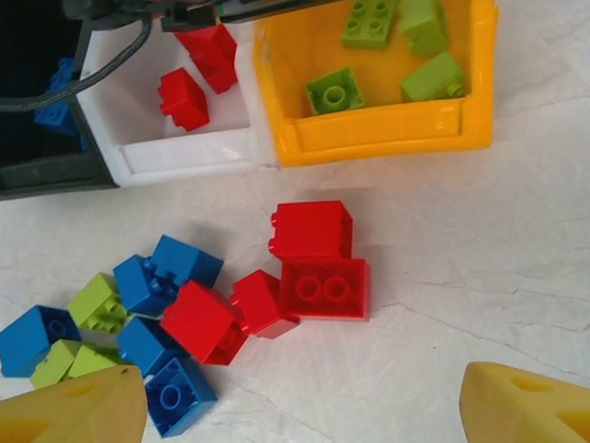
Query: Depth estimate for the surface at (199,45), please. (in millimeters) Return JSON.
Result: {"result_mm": 306}
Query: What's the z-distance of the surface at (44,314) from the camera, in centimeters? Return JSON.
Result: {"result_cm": 30.3}
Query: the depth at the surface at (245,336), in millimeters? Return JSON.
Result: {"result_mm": 274}
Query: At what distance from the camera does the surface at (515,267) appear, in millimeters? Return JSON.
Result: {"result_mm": 241}
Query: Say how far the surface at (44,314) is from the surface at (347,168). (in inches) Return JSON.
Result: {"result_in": 8.8}
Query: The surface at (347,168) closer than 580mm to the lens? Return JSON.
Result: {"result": true}
